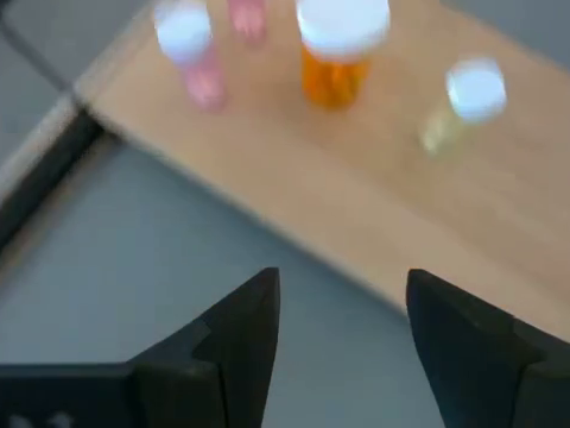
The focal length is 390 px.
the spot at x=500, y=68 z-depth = 24.7 centimeters
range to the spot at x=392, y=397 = 24.8 centimeters
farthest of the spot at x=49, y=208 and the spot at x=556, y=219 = The spot at x=49, y=208
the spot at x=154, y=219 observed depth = 28.0 centimeters
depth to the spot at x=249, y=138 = 24.1 centimeters
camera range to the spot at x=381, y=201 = 22.9 centimeters
